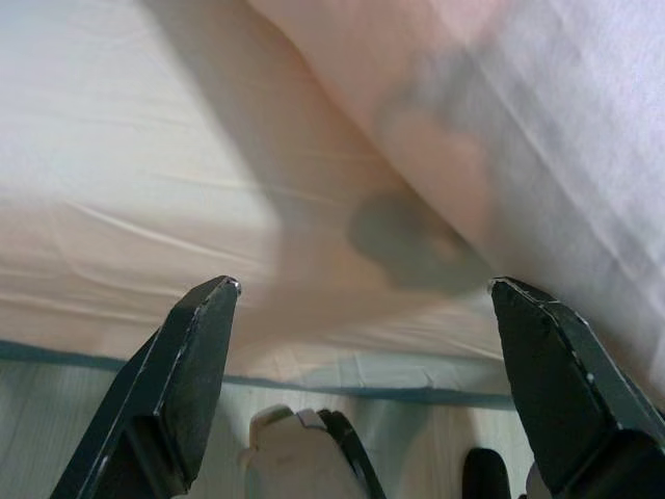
- nearer to lens (the surface at column 508, row 323 / the surface at column 90, row 103): surface at column 508, row 323
- the surface at column 614, row 171/the surface at column 57, row 413 closer to camera: surface at column 614, row 171
- the surface at column 156, row 78 to the surface at column 480, row 449 dist (inches): 25
